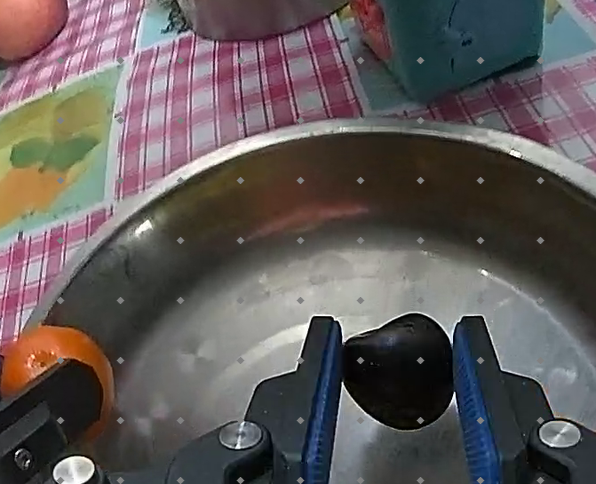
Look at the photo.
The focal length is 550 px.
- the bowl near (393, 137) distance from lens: 0.176 metres
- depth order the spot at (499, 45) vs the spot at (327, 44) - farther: the spot at (327, 44)
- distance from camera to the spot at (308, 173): 0.191 metres
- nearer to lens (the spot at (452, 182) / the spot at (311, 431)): the spot at (311, 431)
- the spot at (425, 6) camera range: 0.181 metres
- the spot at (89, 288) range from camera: 0.189 metres
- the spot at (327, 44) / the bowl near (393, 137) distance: 0.115 metres
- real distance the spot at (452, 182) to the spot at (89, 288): 0.134 metres
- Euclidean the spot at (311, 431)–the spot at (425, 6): 0.156 metres
